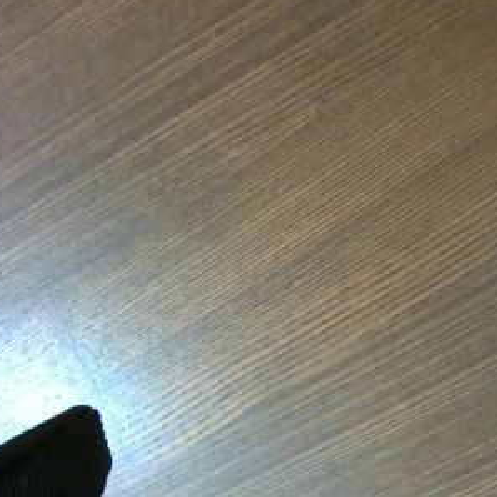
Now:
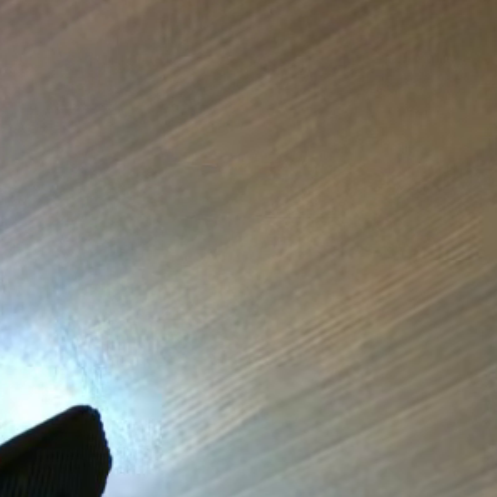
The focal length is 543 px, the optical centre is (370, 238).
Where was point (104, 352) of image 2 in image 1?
[103, 345]
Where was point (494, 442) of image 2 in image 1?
[495, 432]
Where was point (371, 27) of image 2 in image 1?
[369, 15]
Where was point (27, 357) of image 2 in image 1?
[27, 350]
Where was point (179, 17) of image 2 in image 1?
[175, 6]
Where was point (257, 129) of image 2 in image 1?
[255, 118]
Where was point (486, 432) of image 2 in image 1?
[487, 422]
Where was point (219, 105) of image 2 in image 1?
[216, 95]
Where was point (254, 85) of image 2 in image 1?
[252, 75]
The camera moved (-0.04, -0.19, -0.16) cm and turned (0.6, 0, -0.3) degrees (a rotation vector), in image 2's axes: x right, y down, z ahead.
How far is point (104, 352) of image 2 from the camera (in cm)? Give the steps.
In image 1: (103, 345)
Lens distortion: small
Corrected for the turn = (103, 345) rotated by (-0.6, 0, 0.3) degrees = (102, 350)
Disparity in x = 102 - 104 = -2 px, too small to triangulate
Depth ~ 26.9 cm
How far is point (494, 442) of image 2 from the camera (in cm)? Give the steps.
In image 1: (495, 432)
Lens distortion: small
Corrected for the turn = (495, 432) rotated by (-0.6, 0, 0.3) degrees = (494, 439)
Disparity in y = 439 - 442 = -3 px, too small to triangulate
Depth ~ 25.4 cm
